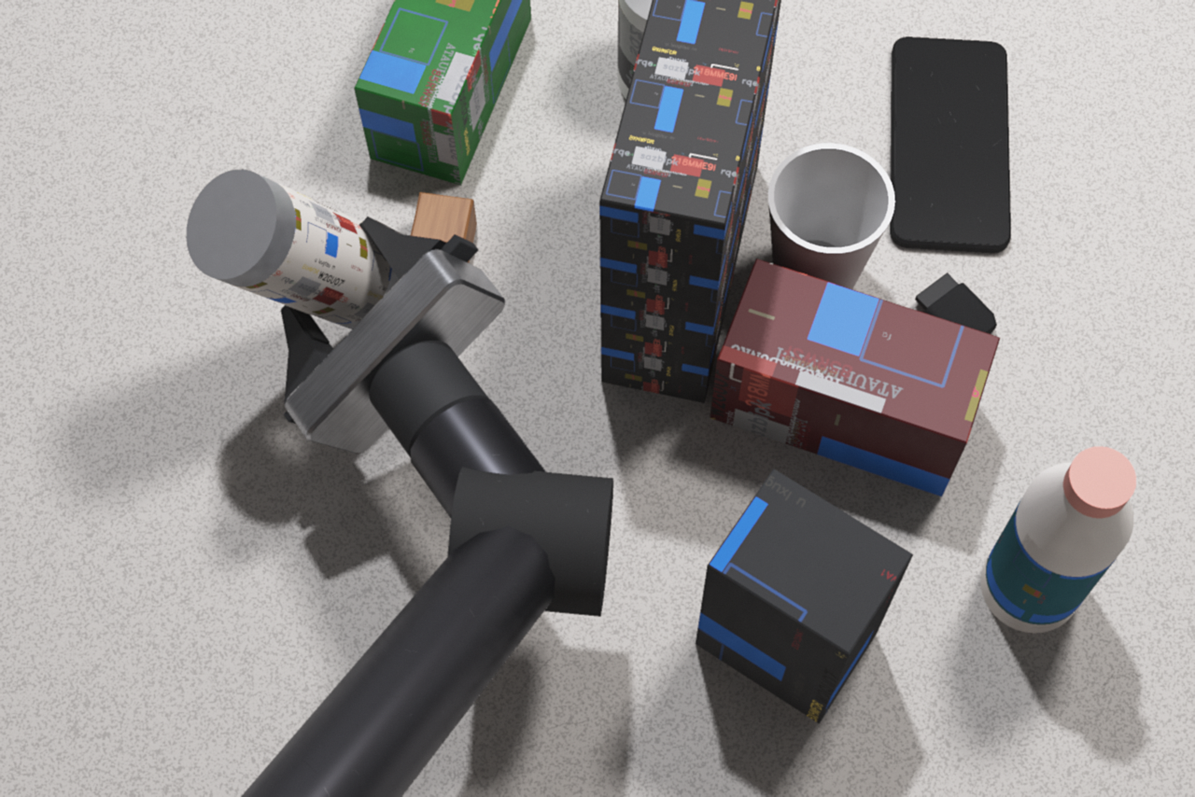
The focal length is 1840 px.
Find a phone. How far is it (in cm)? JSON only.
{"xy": [949, 145], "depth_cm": 107.3}
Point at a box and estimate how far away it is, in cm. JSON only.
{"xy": [851, 377], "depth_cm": 93.8}
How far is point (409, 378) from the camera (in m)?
0.886
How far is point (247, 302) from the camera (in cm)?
104.3
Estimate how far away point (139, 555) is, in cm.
98.3
